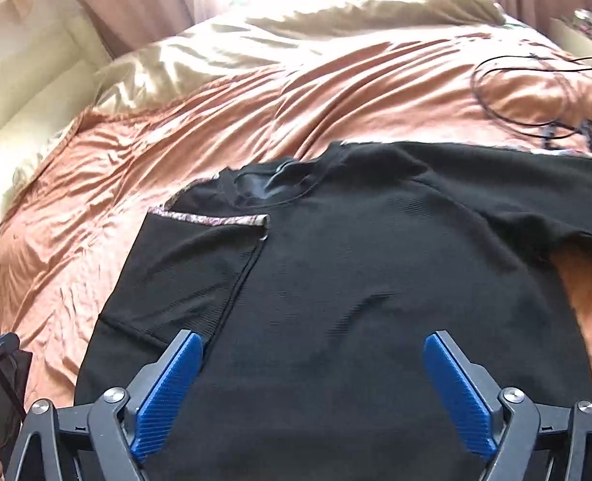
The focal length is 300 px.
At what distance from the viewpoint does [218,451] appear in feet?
0.794

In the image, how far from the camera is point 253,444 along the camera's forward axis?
24.0 cm

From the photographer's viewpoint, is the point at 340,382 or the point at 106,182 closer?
the point at 340,382

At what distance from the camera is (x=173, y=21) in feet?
3.439

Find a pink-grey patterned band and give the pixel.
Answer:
[208,219]

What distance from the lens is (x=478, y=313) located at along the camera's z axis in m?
0.248

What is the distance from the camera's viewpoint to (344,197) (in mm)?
393

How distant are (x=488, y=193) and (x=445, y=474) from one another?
11.95 inches

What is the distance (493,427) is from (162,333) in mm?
375

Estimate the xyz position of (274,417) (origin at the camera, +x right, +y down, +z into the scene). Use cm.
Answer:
(-2.2, 16.6, 25.4)

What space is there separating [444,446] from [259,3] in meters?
1.497

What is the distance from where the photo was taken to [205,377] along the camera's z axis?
0.304 metres

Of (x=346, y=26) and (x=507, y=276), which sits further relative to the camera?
(x=346, y=26)

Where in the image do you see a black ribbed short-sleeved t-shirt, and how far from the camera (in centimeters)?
[365,294], 30.8 centimeters

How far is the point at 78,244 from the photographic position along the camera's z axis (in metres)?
0.595

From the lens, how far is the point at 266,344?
0.310 metres

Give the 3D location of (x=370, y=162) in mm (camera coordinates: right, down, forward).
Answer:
(95, -103, 381)

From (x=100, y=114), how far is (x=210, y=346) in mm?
938

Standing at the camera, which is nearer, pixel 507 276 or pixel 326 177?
pixel 507 276
